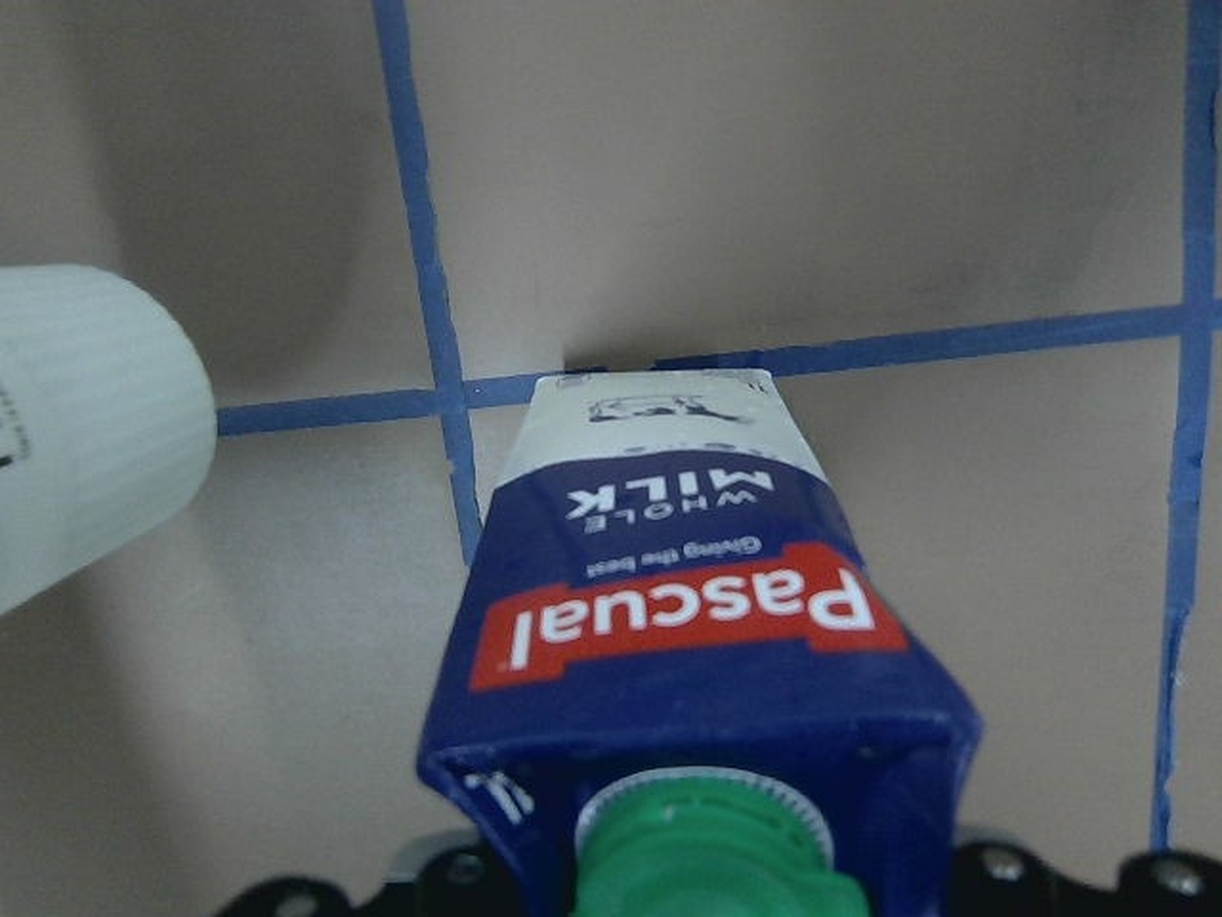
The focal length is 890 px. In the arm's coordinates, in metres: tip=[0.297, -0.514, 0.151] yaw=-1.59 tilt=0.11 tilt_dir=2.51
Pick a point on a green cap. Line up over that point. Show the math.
Green cap: pixel (676, 841)
Going straight down, the gripper lands at: (677, 532)
Error right in the image ≈ 0.000 m
Error up in the image ≈ 0.023 m (as if seen from straight overhead; perspective puts the point's pixel below the landing spot)
Image right, in the arm's axes = (cos(yaw), sin(yaw)) = (cos(-1.59), sin(-1.59)) = (-0.019, -1.000)
Image up, in the arm's axes = (-sin(yaw), cos(yaw)) = (1.000, -0.019)
Move = error right · image right + error up · image up = 0.000 · (-0.019, -1.000) + 0.023 · (1.000, -0.019) = (0.023, 0.000) m
New position = tip + move = (0.297, -0.514) + (0.023, 0.000) = (0.320, -0.514) m
Distance to move = √(0.023² + 0.000²) = 0.023 m
Lined up before the move (within 0.02 m)? 0.023 ≥ 0.02, so no
